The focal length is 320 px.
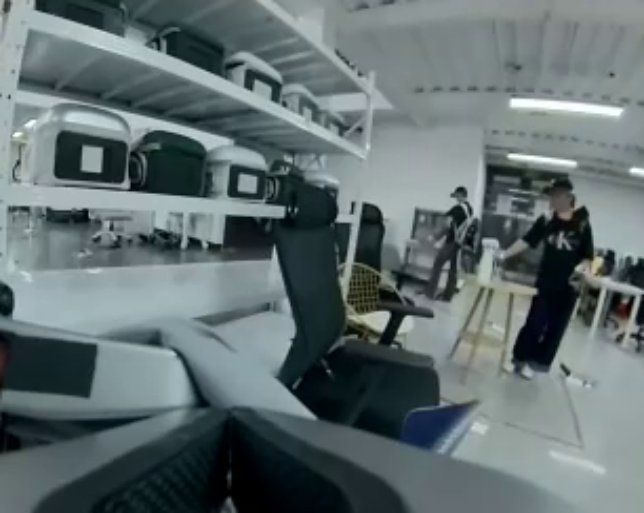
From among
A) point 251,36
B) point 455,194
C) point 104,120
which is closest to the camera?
point 104,120

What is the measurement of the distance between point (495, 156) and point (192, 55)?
5.584 metres

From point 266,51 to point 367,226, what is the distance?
1.551 meters

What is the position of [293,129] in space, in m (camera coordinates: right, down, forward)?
(-0.121, -0.623, 1.498)

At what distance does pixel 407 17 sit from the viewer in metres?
2.327

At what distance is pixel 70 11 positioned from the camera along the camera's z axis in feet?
1.833

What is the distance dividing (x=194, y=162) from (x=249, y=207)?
0.276m

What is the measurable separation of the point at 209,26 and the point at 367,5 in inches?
77.22

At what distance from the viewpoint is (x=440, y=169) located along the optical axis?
516.8cm

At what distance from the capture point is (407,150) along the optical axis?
17.587 feet

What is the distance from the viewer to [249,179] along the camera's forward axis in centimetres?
133.9

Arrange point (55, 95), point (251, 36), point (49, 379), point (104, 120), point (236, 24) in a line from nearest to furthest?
point (49, 379) < point (104, 120) < point (55, 95) < point (236, 24) < point (251, 36)

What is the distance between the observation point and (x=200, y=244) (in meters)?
4.342

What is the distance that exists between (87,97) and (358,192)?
5.346 feet

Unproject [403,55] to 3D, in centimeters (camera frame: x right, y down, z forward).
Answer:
(100.4, -221.3, 330.3)

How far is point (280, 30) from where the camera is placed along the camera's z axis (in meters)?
1.262

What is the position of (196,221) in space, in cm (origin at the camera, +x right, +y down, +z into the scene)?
(-185.7, -52.4, 448.5)

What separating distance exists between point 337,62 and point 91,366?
187.5 centimetres

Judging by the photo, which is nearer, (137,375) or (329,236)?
(137,375)

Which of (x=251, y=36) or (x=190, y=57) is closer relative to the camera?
(x=190, y=57)

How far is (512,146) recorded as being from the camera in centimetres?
512.1

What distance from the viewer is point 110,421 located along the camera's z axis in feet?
0.289
